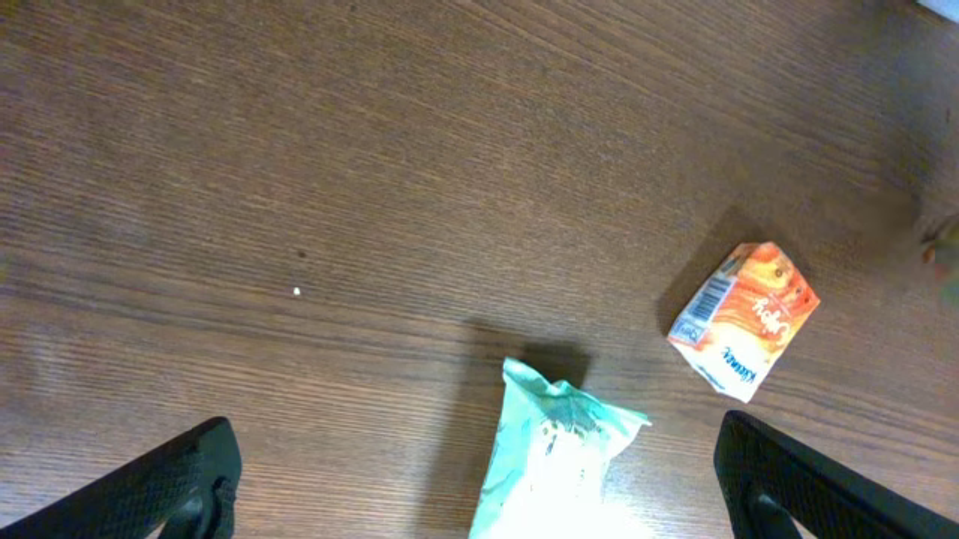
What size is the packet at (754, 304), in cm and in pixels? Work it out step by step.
True span ≈ 7.9 cm
Edges: (701, 374), (789, 260)
Span in the image = √((789 − 701)² + (374 − 260)²) = 144 px
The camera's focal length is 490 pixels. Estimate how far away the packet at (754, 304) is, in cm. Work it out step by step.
Depth = focal length × true span ÷ span in the image = 490 × 7.9 ÷ 144 = 26.9 cm
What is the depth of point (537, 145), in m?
0.238
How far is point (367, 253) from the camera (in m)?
0.221
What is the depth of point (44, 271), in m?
0.185
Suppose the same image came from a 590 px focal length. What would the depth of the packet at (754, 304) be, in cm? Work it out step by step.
Depth = focal length × true span ÷ span in the image = 590 × 7.9 ÷ 144 = 32.4 cm
